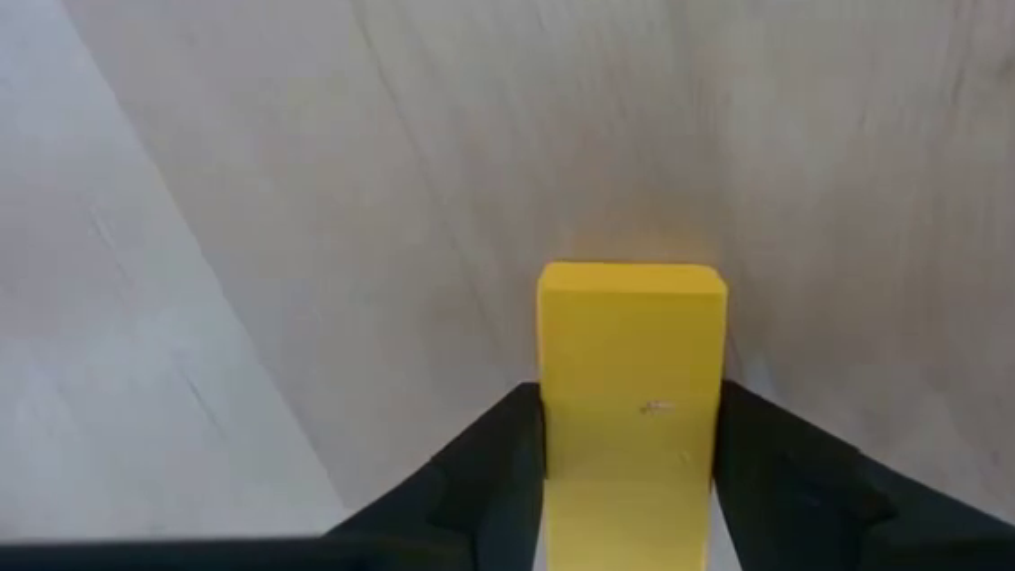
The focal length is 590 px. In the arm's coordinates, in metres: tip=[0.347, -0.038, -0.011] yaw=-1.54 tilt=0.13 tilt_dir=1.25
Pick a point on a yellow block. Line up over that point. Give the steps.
Yellow block: pixel (633, 413)
Going straight down, the gripper lands at: (628, 414)
Offset right in the picture ≈ 0.001 m
Offset up in the picture ≈ 0.006 m
Picture right, in the arm's axes = (cos(yaw), sin(yaw)) = (cos(-1.54), sin(-1.54)) = (0.031, -1.000)
Picture up, in the arm's axes = (-sin(yaw), cos(yaw)) = (1.000, 0.031)
Move = offset right · picture right + offset up · picture up = 0.001 · (0.031, -1.000) + 0.006 · (1.000, 0.031) = (0.006, -0.001) m
Goal = tip + move = (0.347, -0.038) + (0.006, -0.001) = (0.353, -0.039) m
Length of the move = √(0.006² + (-0.001)²) = 0.006 m
Lined up already (within 0.02 m)? 0.006 < 0.02, so yes
